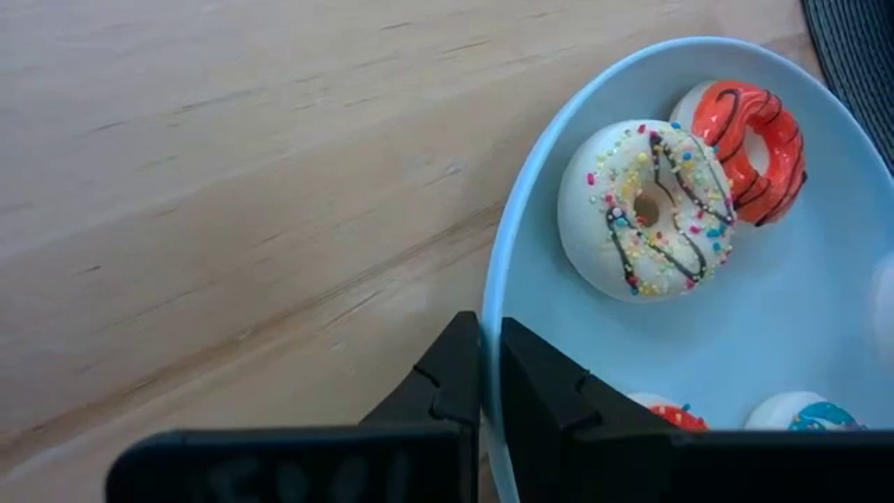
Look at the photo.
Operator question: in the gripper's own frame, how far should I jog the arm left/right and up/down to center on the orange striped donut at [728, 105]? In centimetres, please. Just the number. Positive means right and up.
(6.7, 5.2)

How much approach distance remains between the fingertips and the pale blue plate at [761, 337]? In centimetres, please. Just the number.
3.2

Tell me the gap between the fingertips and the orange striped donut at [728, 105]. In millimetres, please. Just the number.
92

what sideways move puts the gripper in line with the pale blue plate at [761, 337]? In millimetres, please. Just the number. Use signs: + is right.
91

